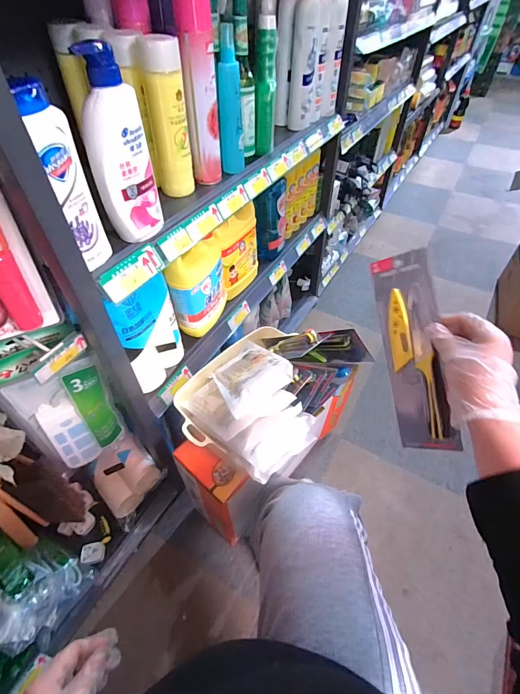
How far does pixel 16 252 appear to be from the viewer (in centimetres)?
41.3

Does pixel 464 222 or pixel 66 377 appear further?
pixel 464 222

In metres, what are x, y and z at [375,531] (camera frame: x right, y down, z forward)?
(0.316, 0.505, 0.949)

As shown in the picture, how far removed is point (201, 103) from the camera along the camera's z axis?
55.1 centimetres

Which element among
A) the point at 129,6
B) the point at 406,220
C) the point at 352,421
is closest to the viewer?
the point at 129,6

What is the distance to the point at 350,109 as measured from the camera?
0.965 meters

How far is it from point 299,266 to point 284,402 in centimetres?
100.7

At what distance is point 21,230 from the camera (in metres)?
0.409

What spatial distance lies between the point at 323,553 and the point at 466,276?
1601mm

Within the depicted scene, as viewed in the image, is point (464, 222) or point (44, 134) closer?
point (44, 134)

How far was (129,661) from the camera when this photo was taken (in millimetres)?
732

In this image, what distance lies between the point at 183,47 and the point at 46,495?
776mm

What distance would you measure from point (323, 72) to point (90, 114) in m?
0.674

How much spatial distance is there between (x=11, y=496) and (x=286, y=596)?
1.639 ft

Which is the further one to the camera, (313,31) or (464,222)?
(464,222)

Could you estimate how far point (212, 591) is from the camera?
0.819 metres

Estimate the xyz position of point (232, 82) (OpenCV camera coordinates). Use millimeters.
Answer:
(-47, -448, 588)

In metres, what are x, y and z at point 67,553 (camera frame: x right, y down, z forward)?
(-0.445, 0.477, 0.801)

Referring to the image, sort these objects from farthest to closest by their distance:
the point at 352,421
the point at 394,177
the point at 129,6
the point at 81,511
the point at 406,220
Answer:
1. the point at 394,177
2. the point at 406,220
3. the point at 352,421
4. the point at 81,511
5. the point at 129,6

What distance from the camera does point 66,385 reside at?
0.596m

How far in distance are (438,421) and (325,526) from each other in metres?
0.200

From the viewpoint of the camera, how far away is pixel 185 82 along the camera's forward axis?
52.7 centimetres

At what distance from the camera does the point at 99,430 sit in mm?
697
